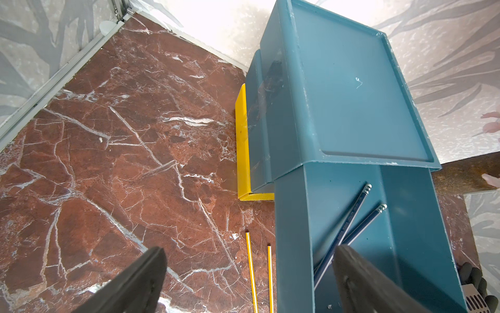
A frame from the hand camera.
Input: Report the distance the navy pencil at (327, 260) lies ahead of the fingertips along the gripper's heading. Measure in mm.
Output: 64 mm
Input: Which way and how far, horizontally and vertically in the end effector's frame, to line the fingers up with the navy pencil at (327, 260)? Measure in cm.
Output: right 8.9 cm, then down 10.0 cm
